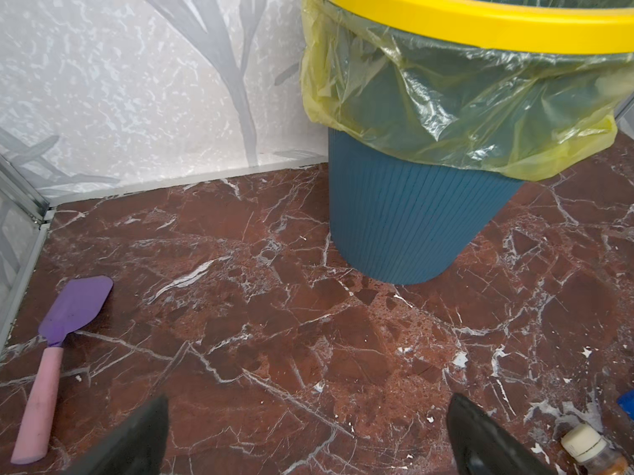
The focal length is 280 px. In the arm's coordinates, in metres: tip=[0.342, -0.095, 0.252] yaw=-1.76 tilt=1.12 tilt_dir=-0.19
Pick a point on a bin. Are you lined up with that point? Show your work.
Bin: at (464, 97)
Going straight down, the gripper lands at: (307, 460)
Error right in the picture ≈ 0.094 m
Error up in the picture ≈ 0.146 m
Picture right, in the arm's axes = (cos(yaw), sin(yaw)) = (cos(-1.76), sin(-1.76)) = (-0.188, -0.982)
Picture up, in the arm's axes = (-sin(yaw), cos(yaw)) = (0.982, -0.188)
Move = error right · picture right + error up · picture up = 0.094 · (-0.188, -0.982) + 0.146 · (0.982, -0.188) = (0.126, -0.120) m
Target = tip + move = (0.342, -0.095) + (0.126, -0.120) = (0.468, -0.215) m
Length of the move = √(0.126² + (-0.120)²) = 0.174 m
Lined up (within 0.02 m)? 0.174 ≥ 0.02, so no
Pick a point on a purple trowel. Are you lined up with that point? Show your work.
Purple trowel: at (77, 305)
Going straight down, the gripper lands at: (307, 460)
Error right in the picture ≈ -0.292 m
Error up in the picture ≈ 0.156 m
Picture right, in the arm's axes = (cos(yaw), sin(yaw)) = (cos(-1.76), sin(-1.76)) = (-0.188, -0.982)
Picture up, in the arm's axes = (-sin(yaw), cos(yaw)) = (0.982, -0.188)
Move = error right · picture right + error up · picture up = -0.292 · (-0.188, -0.982) + 0.156 · (0.982, -0.188) = (0.208, 0.257) m
Target = tip + move = (0.342, -0.095) + (0.208, 0.257) = (0.550, 0.162) m
Length of the move = √(0.208² + 0.257²) = 0.331 m
Lined up (within 0.02 m)? 0.331 ≥ 0.02, so no
